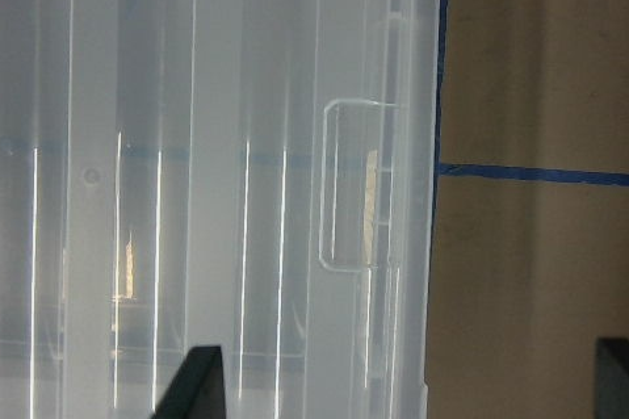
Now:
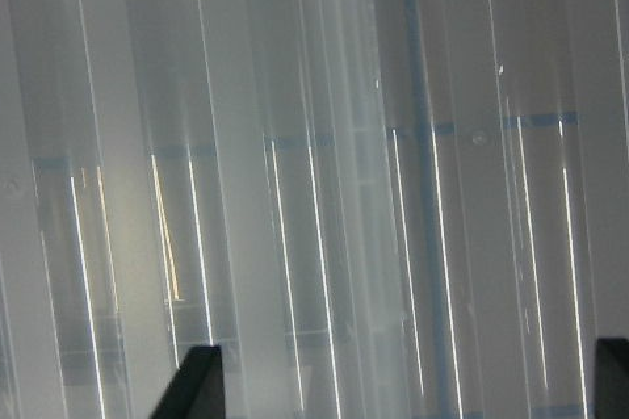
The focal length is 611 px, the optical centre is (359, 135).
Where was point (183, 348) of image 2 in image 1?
[124, 353]
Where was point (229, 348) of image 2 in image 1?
[172, 359]
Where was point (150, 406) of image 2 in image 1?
[82, 408]
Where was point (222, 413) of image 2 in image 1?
on the gripper
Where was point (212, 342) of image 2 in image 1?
[155, 350]
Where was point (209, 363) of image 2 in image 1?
on the gripper
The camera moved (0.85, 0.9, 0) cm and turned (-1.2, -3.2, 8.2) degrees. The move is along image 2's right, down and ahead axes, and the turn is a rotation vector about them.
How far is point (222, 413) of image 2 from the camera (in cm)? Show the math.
Same point in image 1: it moves with the camera, so can't triangulate
Estimated depth ~ 14.6 cm
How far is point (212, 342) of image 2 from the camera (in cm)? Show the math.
Same point in image 1: (155, 350)
Lens distortion: small
With the camera's turn undone = (155, 350) rotated by (1.2, 3.2, -8.2) degrees = (224, 356)
Parallax in y = 356 - 342 = 14 px
Pixels from centre = 356 - 135 = 221 px
Depth = (focal length * move down - pixels from centre * move ahead) / parallax = (611 * 0.9 - 221 * 0) / 14 = (549.9 - 0) / 14 = 549.9 / 14 = 39.3 cm
